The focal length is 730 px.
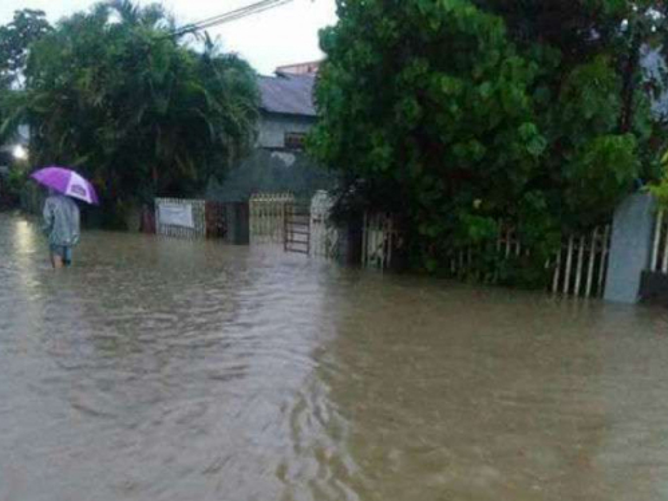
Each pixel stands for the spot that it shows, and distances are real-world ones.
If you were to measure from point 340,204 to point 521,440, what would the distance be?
8896mm

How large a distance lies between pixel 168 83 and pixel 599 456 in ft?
55.5

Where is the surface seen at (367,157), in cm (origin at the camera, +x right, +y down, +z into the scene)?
(50, -141, 1108)

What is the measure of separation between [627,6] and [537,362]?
547cm

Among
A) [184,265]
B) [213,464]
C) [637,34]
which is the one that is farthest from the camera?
[184,265]

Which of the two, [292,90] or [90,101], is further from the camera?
[292,90]

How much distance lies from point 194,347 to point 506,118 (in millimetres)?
5420

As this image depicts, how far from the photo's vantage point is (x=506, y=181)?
35.1 ft

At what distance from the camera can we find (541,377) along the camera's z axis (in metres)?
6.56

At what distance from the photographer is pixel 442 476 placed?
4378 mm

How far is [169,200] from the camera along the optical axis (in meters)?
19.8

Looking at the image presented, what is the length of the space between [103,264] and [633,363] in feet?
31.7

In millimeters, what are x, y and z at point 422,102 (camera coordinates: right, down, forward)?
(1272, -2139, 10626)

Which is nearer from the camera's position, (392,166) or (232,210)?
(392,166)

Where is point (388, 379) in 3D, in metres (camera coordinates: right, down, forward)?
(0.47, 1.11, 6.30)

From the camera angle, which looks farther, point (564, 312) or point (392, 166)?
point (392, 166)

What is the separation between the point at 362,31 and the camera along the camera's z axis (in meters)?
10.6

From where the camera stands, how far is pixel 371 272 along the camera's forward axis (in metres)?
12.9

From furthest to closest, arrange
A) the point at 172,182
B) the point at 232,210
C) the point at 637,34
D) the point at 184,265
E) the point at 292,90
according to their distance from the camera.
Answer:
the point at 292,90
the point at 172,182
the point at 232,210
the point at 184,265
the point at 637,34

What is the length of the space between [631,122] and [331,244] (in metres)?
6.18

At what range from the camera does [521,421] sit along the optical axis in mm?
5384

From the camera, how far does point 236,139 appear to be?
20628mm

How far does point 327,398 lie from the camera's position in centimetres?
578
